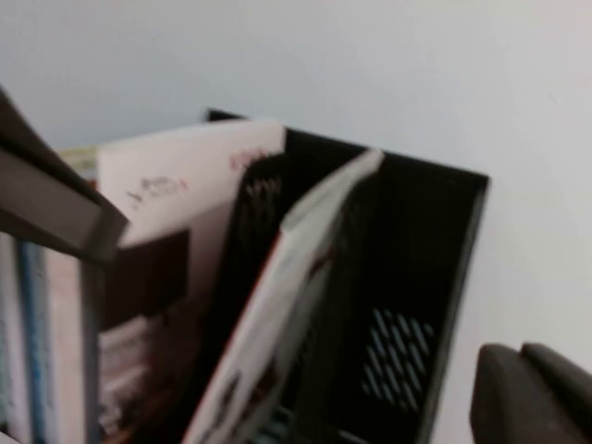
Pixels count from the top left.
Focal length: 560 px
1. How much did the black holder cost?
Can't tell from the photo
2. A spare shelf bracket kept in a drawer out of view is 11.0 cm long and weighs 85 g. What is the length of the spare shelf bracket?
The spare shelf bracket is 11.0 cm long.
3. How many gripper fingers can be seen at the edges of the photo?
Two
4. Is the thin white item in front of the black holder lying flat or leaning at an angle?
Leaning at an angle
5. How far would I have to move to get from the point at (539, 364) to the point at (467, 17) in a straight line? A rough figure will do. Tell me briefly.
~36 cm
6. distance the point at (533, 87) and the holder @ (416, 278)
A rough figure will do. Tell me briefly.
17 cm
